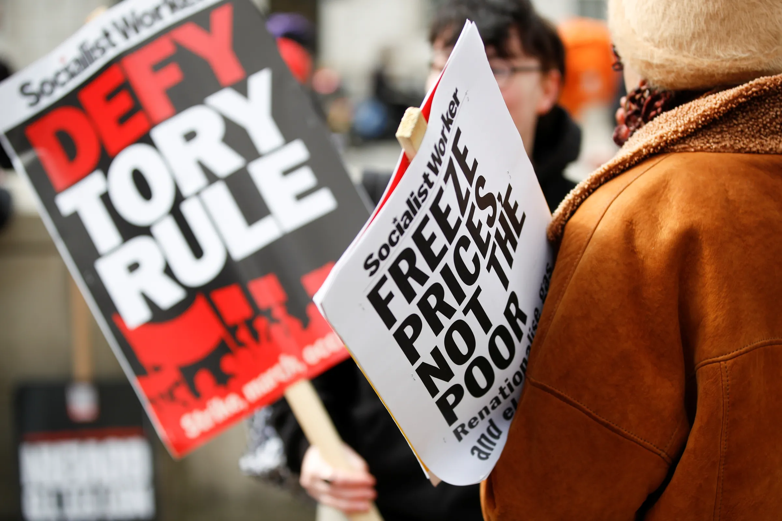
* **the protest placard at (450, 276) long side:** 0.58 m
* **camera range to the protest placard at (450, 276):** 1.41 m
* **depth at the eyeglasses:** 2.01 m
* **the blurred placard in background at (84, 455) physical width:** 0.44 m
